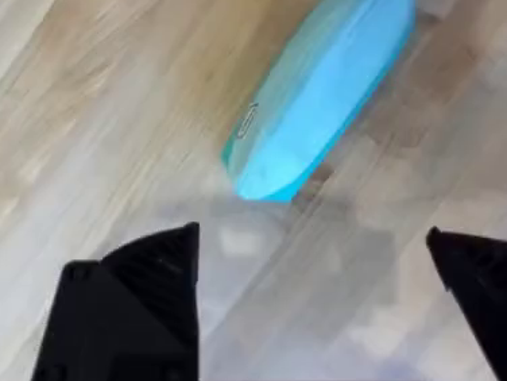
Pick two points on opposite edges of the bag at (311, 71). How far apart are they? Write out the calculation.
Real size ≈ 8.1 cm
Edges: (282, 50), (361, 107)
Apparent size = √((361 - 282)² + (107 - 50)²) = 97 px
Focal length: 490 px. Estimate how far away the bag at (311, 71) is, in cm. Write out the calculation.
Depth = focal length · real size / apparent size = 490 · 8.1 / 97 = 40.9 cm
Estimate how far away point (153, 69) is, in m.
0.477
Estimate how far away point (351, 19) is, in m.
0.376
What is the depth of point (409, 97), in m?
0.445
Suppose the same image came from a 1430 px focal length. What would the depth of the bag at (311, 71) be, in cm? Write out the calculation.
Depth = focal length · real size / apparent size = 1430 · 8.1 / 97 = 119.4 cm
